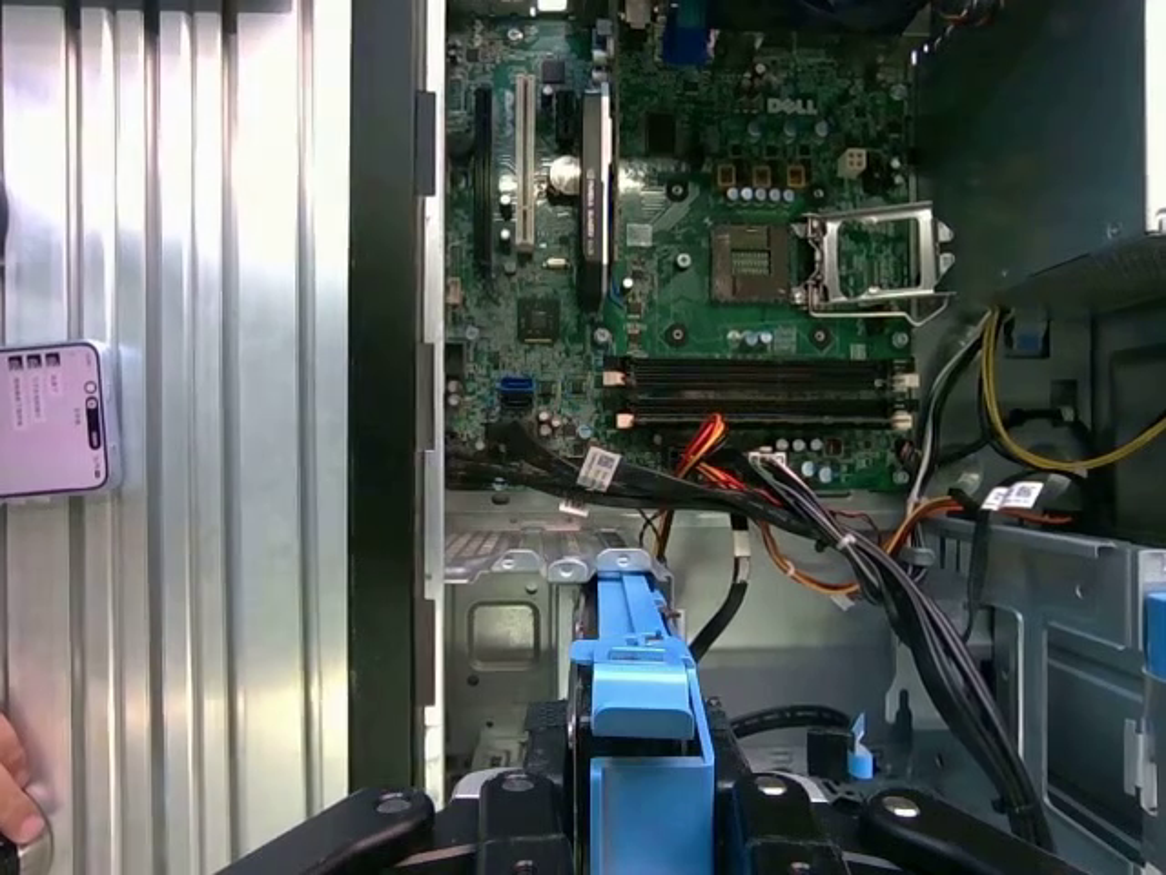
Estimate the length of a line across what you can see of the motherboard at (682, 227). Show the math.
Real span: about 20.8 cm
Edge pixels: (681, 448), (684, 36)
Span in the image = sqrt((684 - 681)^2 + (448 - 36)^2) = 412 px
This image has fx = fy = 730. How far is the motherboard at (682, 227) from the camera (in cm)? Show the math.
Depth = focal length * real span / span in the image = 730 * 20.8 / 412 = 36.9 cm
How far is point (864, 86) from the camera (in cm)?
37.7
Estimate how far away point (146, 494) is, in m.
0.37
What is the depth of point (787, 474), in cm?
33.1
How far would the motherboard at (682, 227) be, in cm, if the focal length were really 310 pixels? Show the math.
Depth = focal length * real span / span in the image = 310 * 20.8 / 412 = 15.7 cm
